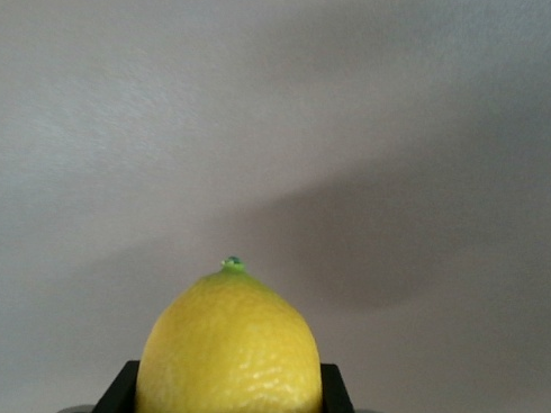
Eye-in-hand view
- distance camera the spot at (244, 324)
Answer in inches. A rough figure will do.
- Around 5 inches.
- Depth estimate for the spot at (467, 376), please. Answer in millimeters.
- Roughly 276 millimeters.
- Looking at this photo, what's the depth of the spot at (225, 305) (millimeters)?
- Looks like 132 millimeters.
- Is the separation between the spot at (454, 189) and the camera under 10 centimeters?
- no
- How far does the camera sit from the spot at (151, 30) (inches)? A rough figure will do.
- Approximately 9 inches.
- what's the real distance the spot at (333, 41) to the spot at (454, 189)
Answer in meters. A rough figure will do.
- roughly 0.10 meters
